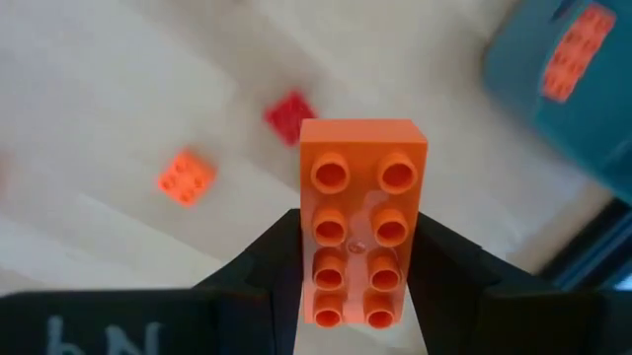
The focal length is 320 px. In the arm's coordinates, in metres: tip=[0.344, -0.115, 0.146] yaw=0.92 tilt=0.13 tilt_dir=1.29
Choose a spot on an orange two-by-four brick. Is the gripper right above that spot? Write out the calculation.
Orange two-by-four brick: pixel (362, 154)
Spot straight below the gripper: (346, 230)
Offset right in the picture ~ -0.002 m
Offset up in the picture ~ 0.032 m
Picture right, in the arm's axes = (cos(yaw), sin(yaw)) = (cos(0.92), sin(0.92)) = (0.606, 0.796)
Picture up, in the arm's axes = (-sin(yaw), cos(yaw)) = (-0.796, 0.606)
Move = offset right * picture right + offset up * picture up = -0.002 * (0.606, 0.796) + 0.032 * (-0.796, 0.606) = (-0.027, 0.018) m
Target = tip + move = (0.344, -0.115) + (-0.027, 0.018) = (0.317, -0.097) m
Distance to move = sqrt((-0.027)**2 + 0.018**2) = 0.032 m
Lined up (within 0.02 m)? 0.032 >= 0.02, so no
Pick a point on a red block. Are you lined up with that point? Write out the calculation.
Red block: pixel (286, 114)
Spot straight below the gripper: (346, 230)
Offset right in the picture ~ -0.016 m
Offset up in the picture ~ 0.022 m
Picture right, in the arm's axes = (cos(yaw), sin(yaw)) = (cos(0.92), sin(0.92)) = (0.606, 0.796)
Picture up, in the arm's axes = (-sin(yaw), cos(yaw)) = (-0.796, 0.606)
Move = offset right * picture right + offset up * picture up = -0.016 * (0.606, 0.796) + 0.022 * (-0.796, 0.606) = (-0.027, 0.001) m
Target = tip + move = (0.344, -0.115) + (-0.027, 0.001) = (0.317, -0.114) m
Distance to move = sqrt((-0.027)**2 + 0.001**2) = 0.027 m
Lined up (within 0.02 m)? 0.027 >= 0.02, so no
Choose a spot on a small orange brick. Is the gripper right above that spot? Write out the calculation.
Small orange brick: pixel (188, 178)
Spot straight below the gripper: (346, 230)
Offset right in the picture ~ -0.090 m
Offset up in the picture ~ -0.024 m (as if seen from straight overhead; perspective puts the point's pixel above the landing spot)
Picture right, in the arm's axes = (cos(yaw), sin(yaw)) = (cos(0.92), sin(0.92)) = (0.606, 0.796)
Picture up, in the arm's axes = (-sin(yaw), cos(yaw)) = (-0.796, 0.606)
Move = offset right * picture right + offset up * picture up = -0.090 * (0.606, 0.796) + (-0.024) * (-0.796, 0.606) = (-0.035, -0.086) m
Target = tip + move = (0.344, -0.115) + (-0.035, -0.086) = (0.309, -0.201) m
Distance to move = sqrt((-0.035)**2 + (-0.086)**2) = 0.093 m
Lined up (within 0.02 m)? 0.093 >= 0.02, so no
